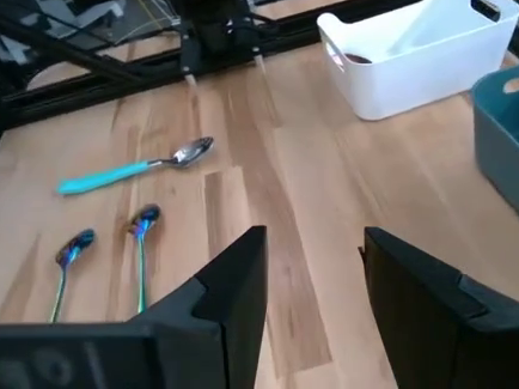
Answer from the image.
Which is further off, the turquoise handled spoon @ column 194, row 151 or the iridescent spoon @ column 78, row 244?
The turquoise handled spoon.
